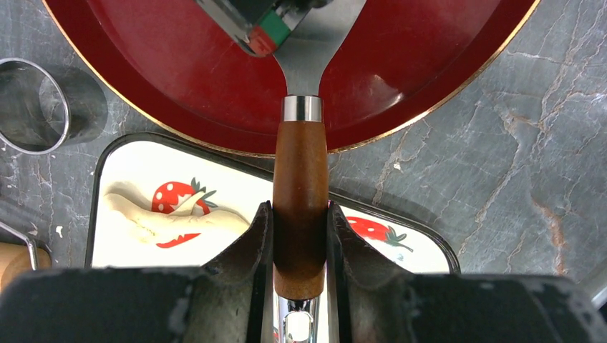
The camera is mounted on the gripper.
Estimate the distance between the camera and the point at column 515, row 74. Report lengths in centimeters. The depth of the point at column 515, row 74 is 18.5 centimetres.
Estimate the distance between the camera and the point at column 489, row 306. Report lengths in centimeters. The depth of the point at column 489, row 306 is 3.2 centimetres.
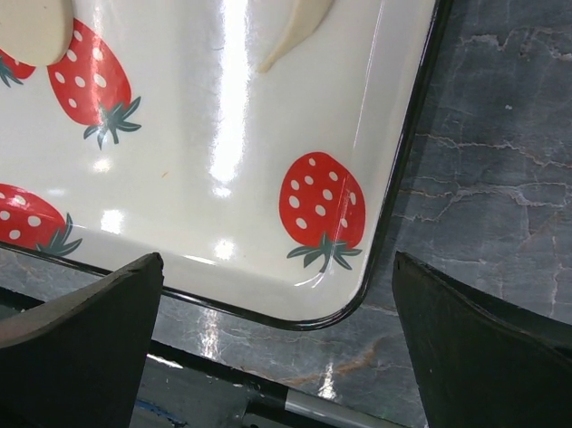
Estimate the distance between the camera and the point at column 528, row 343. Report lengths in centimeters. The depth of the point at column 528, row 343 is 6.8 centimetres.
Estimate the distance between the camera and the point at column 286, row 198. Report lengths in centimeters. The depth of the point at column 286, row 198 is 19.5 centimetres.
